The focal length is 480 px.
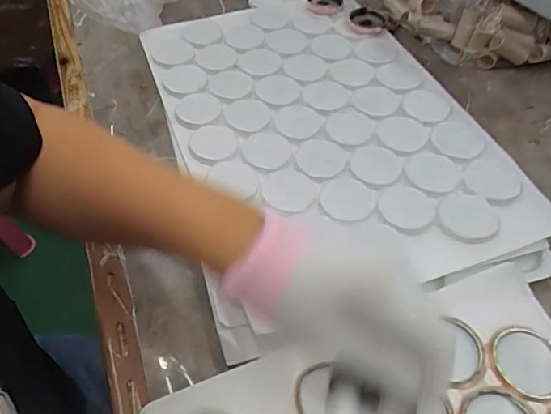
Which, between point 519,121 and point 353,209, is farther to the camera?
point 519,121

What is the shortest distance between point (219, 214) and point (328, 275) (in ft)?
0.249

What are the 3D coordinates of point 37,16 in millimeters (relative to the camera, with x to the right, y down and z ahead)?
(-676, -540, 1292)

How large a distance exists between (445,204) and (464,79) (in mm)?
251

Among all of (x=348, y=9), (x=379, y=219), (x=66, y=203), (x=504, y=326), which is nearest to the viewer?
(x=66, y=203)

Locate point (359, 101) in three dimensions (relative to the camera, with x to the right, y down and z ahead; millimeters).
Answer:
(93, -118, 545)

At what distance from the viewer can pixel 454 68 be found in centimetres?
64.0

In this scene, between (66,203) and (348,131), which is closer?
(66,203)

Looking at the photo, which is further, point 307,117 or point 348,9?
point 348,9

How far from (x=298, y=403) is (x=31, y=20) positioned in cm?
138.3

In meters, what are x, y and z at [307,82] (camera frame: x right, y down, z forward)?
(0.036, -0.146, 0.564)

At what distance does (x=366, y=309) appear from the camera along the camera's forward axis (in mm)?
250

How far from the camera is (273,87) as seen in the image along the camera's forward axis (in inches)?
21.97

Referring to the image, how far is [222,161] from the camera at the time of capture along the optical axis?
1.577 feet

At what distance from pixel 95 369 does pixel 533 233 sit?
0.420m

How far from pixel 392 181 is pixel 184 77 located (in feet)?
0.883

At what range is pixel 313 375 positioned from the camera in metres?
0.334

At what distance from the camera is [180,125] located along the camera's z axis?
508mm

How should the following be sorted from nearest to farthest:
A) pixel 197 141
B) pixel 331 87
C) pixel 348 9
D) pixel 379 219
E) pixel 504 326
pixel 504 326, pixel 379 219, pixel 197 141, pixel 331 87, pixel 348 9

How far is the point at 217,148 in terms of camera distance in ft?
1.596

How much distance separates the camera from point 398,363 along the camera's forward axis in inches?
9.98

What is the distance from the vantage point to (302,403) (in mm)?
327

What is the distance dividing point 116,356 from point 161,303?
0.189ft
